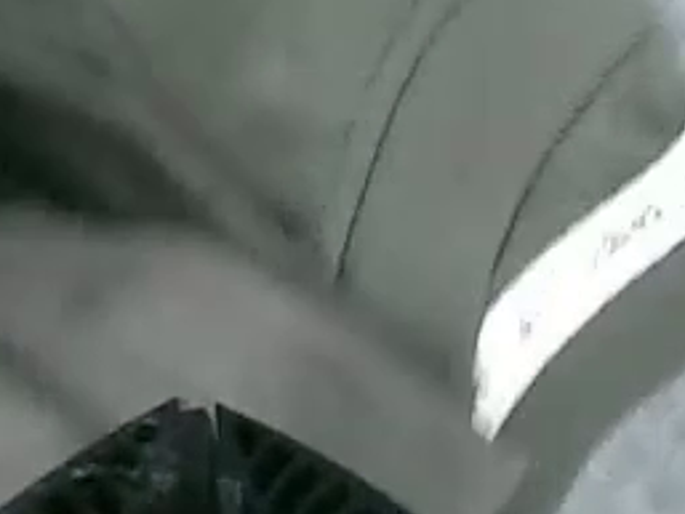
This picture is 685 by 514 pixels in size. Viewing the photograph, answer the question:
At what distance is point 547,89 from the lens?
15.7 centimetres

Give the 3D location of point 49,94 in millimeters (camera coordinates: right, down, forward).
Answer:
(-35, -19, 142)

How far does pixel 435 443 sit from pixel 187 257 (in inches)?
1.64

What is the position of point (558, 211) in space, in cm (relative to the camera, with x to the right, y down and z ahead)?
(2.8, -0.6, 15.6)

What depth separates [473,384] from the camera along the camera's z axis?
161 millimetres

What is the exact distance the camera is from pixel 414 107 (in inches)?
6.14

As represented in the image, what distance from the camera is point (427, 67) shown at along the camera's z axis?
0.156 metres

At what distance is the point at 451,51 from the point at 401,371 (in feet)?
0.138

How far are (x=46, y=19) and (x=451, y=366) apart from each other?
0.068 m

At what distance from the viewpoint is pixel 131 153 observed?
0.147 m

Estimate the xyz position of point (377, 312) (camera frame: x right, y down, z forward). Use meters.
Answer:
(0.005, 0.007, 0.159)

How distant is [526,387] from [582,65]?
4.3 cm

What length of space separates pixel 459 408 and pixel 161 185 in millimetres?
50

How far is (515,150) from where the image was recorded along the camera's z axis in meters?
0.157

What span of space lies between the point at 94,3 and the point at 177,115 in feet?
0.055

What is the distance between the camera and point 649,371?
0.163 metres

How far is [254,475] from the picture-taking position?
11.8cm

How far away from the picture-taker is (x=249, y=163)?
0.154m
